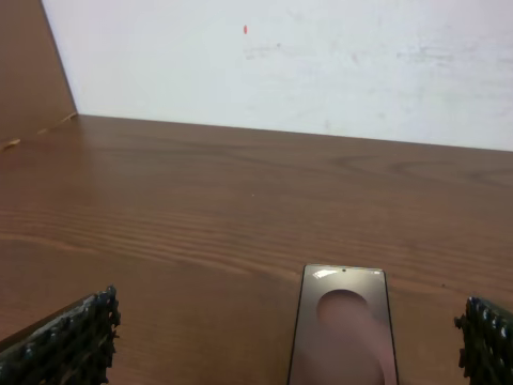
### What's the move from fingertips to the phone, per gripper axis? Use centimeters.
The move is 3.6 cm to the right, 15.6 cm down and 11.9 cm forward.

